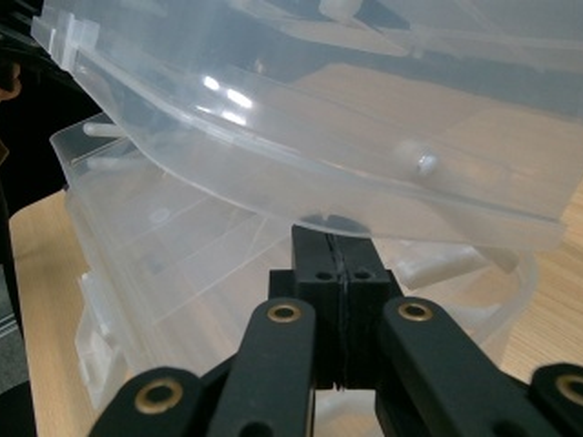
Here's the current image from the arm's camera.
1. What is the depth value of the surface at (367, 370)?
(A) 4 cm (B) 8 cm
B
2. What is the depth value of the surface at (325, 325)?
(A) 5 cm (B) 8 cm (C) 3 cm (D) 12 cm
B
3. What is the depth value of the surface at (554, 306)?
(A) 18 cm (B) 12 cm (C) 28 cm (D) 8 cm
C
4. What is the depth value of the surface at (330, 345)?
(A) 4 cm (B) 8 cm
B
